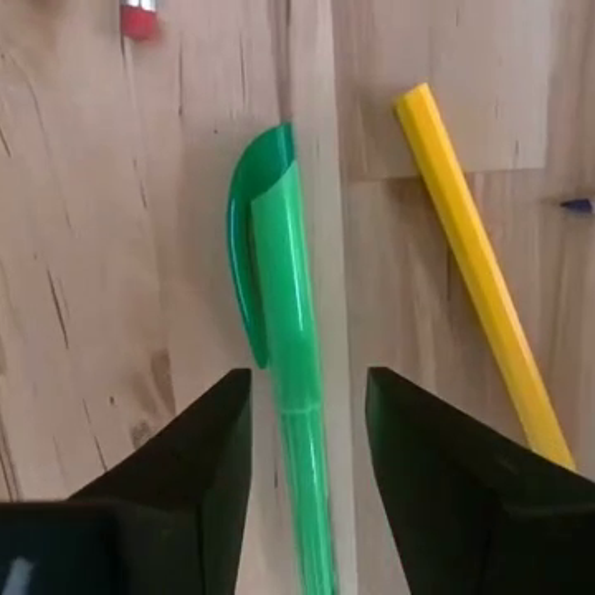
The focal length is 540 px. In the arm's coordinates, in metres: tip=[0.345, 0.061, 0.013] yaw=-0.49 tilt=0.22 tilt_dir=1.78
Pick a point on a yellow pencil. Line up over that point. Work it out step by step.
Yellow pencil: at (478, 273)
Spot straight below the gripper: (319, 365)
Error right in the picture ≈ 0.034 m
Error up in the picture ≈ 0.021 m
Picture right, in the arm's axes = (cos(yaw), sin(yaw)) = (cos(-0.49), sin(-0.49)) = (0.882, -0.471)
Picture up, in the arm's axes = (-sin(yaw), cos(yaw)) = (0.471, 0.882)
Move = error right × picture right + error up × picture up = 0.034 × (0.882, -0.471) + 0.021 × (0.471, 0.882) = (0.040, 0.003) m
New position = tip + move = (0.345, 0.061) + (0.040, 0.003) = (0.385, 0.064) m
Distance to move = √(0.040² + 0.003²) = 0.040 m
Lined up to begin with (within 0.02 m)? 0.040 ≥ 0.02, so no
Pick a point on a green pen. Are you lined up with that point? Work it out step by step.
Green pen: at (288, 314)
Spot straight below the gripper: (319, 365)
Error right in the picture ≈ -0.007 m
Error up in the picture ≈ 0.012 m
Picture right, in the arm's axes = (cos(yaw), sin(yaw)) = (cos(-0.49), sin(-0.49)) = (0.882, -0.471)
Picture up, in the arm's axes = (-sin(yaw), cos(yaw)) = (0.471, 0.882)
Move = error right × picture right + error up × picture up = -0.007 × (0.882, -0.471) + 0.012 × (0.471, 0.882) = (-0.001, 0.014) m
New position = tip + move = (0.345, 0.061) + (-0.001, 0.014) = (0.344, 0.075) m
Distance to move = √((-0.001)² + 0.014²) = 0.014 m
Lined up (within 0.02 m)? 0.014 < 0.02, so yes
